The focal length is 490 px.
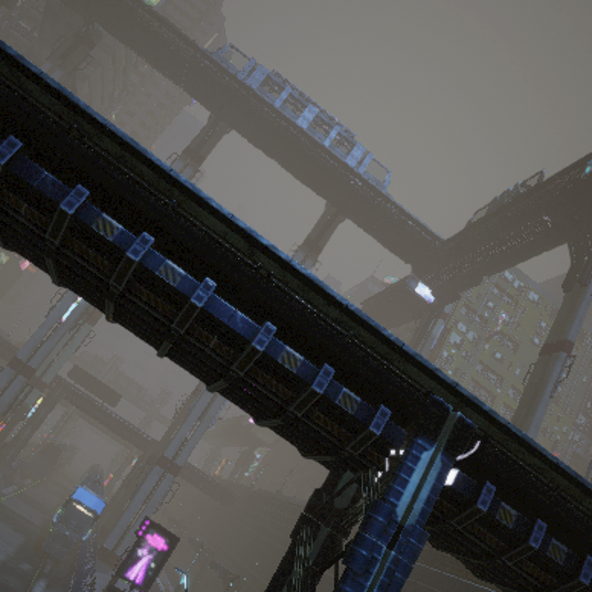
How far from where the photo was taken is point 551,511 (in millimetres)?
9846

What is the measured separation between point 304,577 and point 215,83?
157ft

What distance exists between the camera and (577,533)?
9968 mm

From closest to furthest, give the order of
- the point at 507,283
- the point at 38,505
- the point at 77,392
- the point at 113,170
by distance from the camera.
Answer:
the point at 113,170
the point at 38,505
the point at 77,392
the point at 507,283

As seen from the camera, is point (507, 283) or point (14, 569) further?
point (507, 283)

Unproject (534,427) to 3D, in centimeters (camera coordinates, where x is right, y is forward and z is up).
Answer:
(1558, 3373, -901)

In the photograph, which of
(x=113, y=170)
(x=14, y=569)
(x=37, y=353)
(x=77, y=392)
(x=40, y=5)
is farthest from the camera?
(x=40, y=5)

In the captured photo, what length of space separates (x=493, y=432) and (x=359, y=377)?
304 centimetres

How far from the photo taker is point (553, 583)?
9.91 metres

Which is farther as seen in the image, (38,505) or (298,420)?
(38,505)

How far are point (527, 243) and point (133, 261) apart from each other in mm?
43981

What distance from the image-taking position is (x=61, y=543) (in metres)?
31.4

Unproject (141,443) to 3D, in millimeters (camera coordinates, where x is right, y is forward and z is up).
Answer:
(-19488, 57401, -18566)

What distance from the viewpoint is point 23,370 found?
128 feet

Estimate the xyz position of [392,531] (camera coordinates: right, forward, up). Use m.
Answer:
(1.72, 8.60, -4.28)

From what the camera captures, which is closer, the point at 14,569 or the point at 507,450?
the point at 507,450

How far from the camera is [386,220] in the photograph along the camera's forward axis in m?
52.2

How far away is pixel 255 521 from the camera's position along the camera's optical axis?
49604mm

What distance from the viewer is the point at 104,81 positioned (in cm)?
7427

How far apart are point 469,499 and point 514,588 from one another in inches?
120

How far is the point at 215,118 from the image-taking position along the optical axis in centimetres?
5097

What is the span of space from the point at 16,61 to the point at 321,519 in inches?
420

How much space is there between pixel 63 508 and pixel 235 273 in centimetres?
3295
